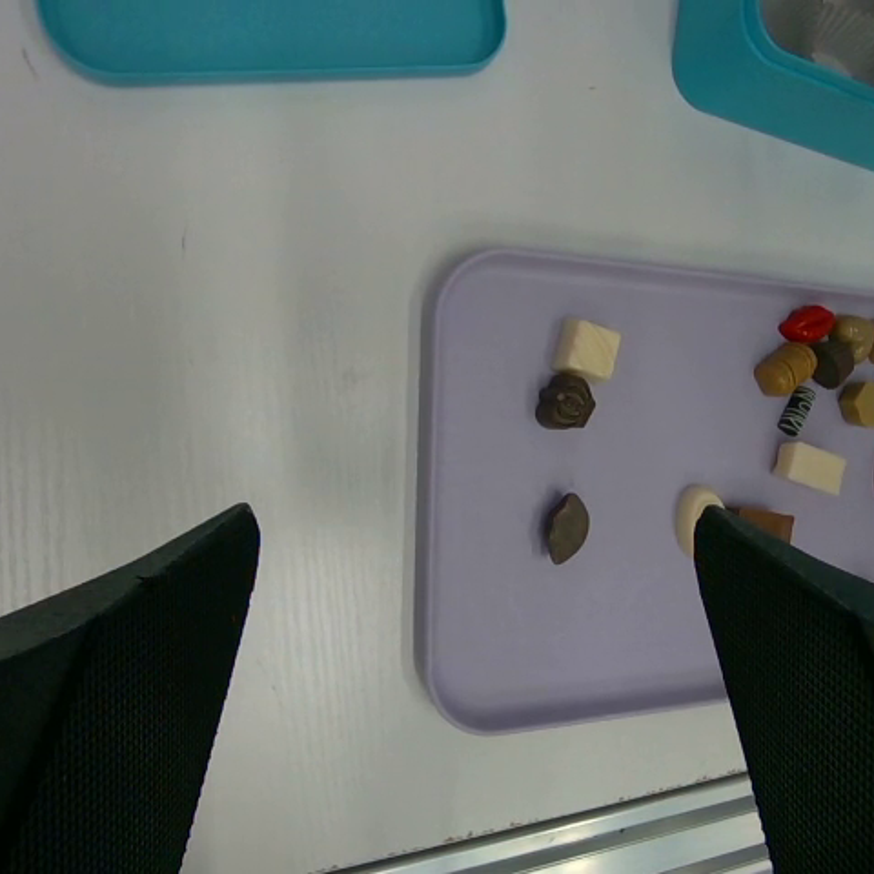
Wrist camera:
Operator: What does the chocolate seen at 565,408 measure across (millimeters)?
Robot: I'd estimate 25 millimeters.
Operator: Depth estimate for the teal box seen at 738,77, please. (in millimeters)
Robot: Depth: 333 millimeters.
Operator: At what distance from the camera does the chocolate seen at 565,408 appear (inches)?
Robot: Estimated at 12.7 inches.
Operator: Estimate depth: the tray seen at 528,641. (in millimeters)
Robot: 337 millimeters or so.
